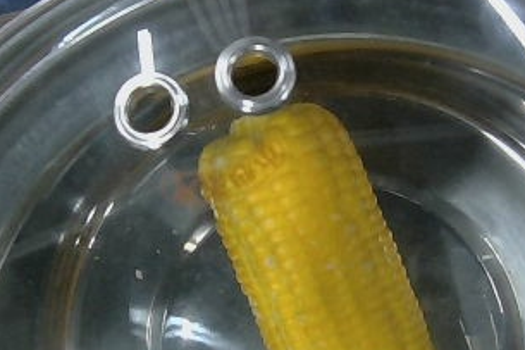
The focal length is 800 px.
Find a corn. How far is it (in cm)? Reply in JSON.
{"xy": [308, 240], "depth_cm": 23.0}
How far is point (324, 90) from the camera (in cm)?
23.2
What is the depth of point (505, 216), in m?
0.269
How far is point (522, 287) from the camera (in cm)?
27.6
